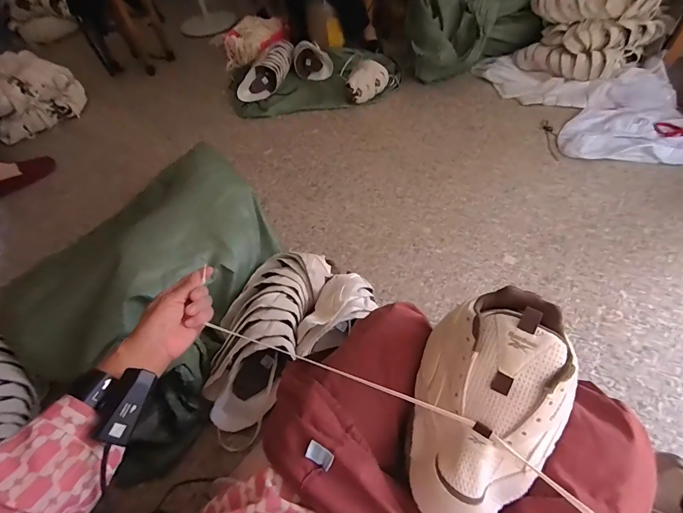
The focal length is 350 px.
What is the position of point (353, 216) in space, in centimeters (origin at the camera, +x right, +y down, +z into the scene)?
(3.9, -13.3, 115.2)

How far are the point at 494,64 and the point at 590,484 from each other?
1756mm

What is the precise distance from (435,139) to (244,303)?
98.0 centimetres

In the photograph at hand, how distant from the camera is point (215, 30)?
2.167 metres

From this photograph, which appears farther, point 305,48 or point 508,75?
point 305,48

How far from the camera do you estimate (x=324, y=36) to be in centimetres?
169.5

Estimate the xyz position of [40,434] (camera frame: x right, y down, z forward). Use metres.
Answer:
(-0.276, 0.164, 0.319)

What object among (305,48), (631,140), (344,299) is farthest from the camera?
(305,48)

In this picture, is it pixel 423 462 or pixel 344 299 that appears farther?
pixel 344 299

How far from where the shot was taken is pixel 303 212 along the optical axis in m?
1.183

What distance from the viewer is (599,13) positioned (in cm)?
135.9

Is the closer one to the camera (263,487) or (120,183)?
(263,487)

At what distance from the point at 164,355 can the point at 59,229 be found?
112.7cm

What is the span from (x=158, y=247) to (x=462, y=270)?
2.653ft

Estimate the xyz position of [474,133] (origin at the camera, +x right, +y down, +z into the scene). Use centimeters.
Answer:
(52.7, -48.8, 137.3)

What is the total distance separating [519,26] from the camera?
1617 millimetres

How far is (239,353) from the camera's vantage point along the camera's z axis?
0.765 metres

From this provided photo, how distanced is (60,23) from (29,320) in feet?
7.223

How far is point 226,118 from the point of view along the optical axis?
160.2 centimetres

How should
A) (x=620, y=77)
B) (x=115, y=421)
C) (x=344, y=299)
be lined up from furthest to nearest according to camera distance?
(x=620, y=77) > (x=344, y=299) > (x=115, y=421)

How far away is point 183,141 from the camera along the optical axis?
1505 millimetres

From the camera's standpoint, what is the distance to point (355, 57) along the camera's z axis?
169.4 centimetres

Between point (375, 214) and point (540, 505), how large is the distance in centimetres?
90.5
